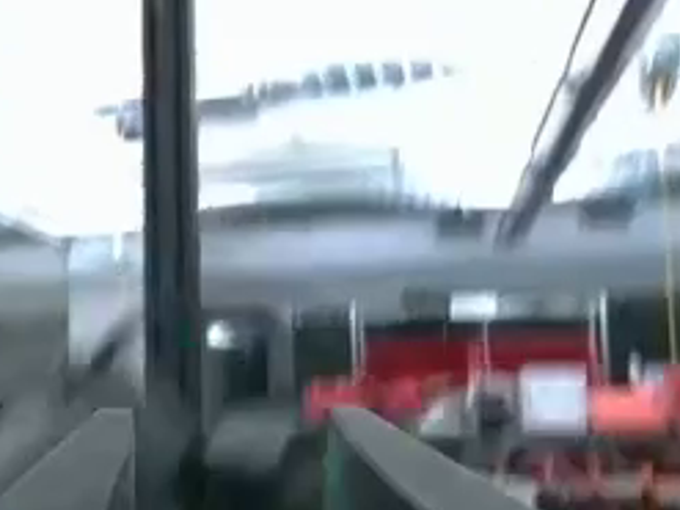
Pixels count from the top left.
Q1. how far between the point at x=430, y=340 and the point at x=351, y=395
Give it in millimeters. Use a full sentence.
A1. The Euclidean distance from the point at x=430, y=340 to the point at x=351, y=395 measures 1241 mm.

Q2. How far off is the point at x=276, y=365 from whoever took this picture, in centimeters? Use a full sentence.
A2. The estimated depth of the point at x=276, y=365 from the camera is 470.7 cm.

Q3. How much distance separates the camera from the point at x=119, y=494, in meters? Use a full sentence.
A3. From the viewpoint of this photo, the point at x=119, y=494 is 0.079 m away.

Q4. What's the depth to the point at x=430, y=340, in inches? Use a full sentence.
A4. From the lens, the point at x=430, y=340 is about 151.5 in away.

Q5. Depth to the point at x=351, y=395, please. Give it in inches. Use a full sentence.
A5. Along the camera's viewing axis, the point at x=351, y=395 is 104.5 in out.

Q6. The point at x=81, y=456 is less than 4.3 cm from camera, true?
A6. No.

